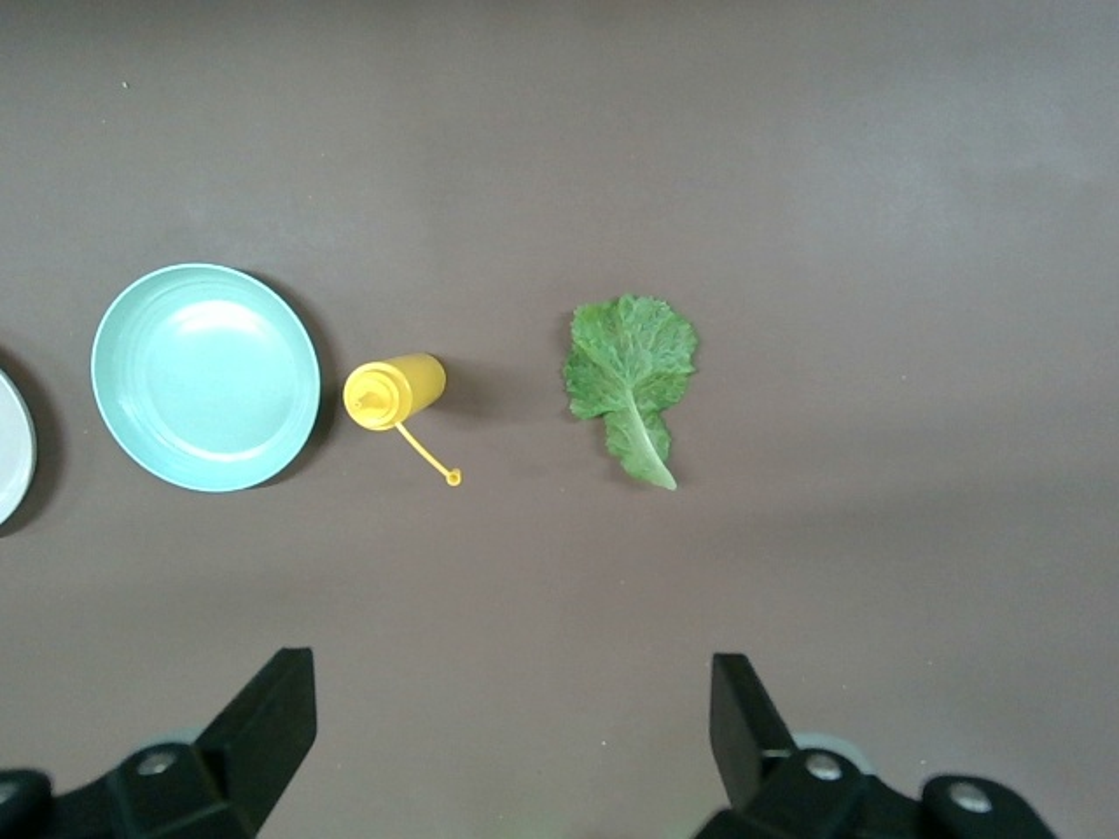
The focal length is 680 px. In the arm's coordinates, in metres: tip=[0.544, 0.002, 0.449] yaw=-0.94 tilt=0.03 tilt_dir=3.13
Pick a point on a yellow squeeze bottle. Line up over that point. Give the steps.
Yellow squeeze bottle: pixel (387, 392)
Where the gripper would land: (556, 418)
Gap right in the image ≈ -0.110 m
Gap up in the image ≈ 0.039 m
Image right, in the arm's axes = (cos(yaw), sin(yaw)) = (cos(-0.94), sin(-0.94)) = (0.590, -0.808)
Image up, in the arm's axes = (-sin(yaw), cos(yaw)) = (0.808, 0.590)
Move = gap right * image right + gap up * image up = -0.110 * (0.590, -0.808) + 0.039 * (0.808, 0.590) = (-0.033, 0.112) m
Target = tip + move = (0.544, 0.002) + (-0.033, 0.112) = (0.511, 0.114) m
Length of the move = sqrt((-0.033)^2 + 0.112^2) = 0.117 m
Already lined up (within 0.02 m)? 0.117 >= 0.02, so no
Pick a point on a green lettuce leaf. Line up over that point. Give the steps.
Green lettuce leaf: pixel (626, 371)
Where the gripper would land: (556, 418)
Gap right in the image ≈ 0.062 m
Gap up in the image ≈ 0.043 m
Image right, in the arm's axes = (cos(yaw), sin(yaw)) = (cos(-0.94), sin(-0.94)) = (0.590, -0.808)
Image up, in the arm's axes = (-sin(yaw), cos(yaw)) = (0.808, 0.590)
Move = gap right * image right + gap up * image up = 0.062 * (0.590, -0.808) + 0.043 * (0.808, 0.590) = (0.071, -0.025) m
Target = tip + move = (0.544, 0.002) + (0.071, -0.025) = (0.615, -0.023) m
Length of the move = sqrt(0.071^2 + (-0.025)^2) = 0.075 m
Already lined up (within 0.02 m)? 0.075 >= 0.02, so no
